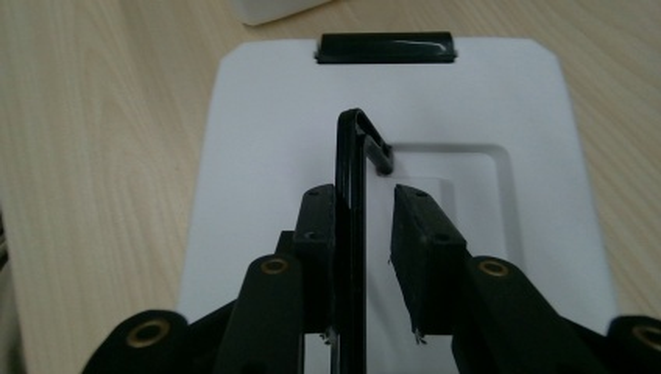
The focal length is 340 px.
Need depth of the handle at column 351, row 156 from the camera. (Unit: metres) approx. 0.095 m
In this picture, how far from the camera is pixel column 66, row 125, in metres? approx. 0.202 m
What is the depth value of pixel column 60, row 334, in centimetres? approx. 16.5 cm
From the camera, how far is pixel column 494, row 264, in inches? approx. 2.7 in
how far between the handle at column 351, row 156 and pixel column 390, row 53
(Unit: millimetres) approx. 98 mm
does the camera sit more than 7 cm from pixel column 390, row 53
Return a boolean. true
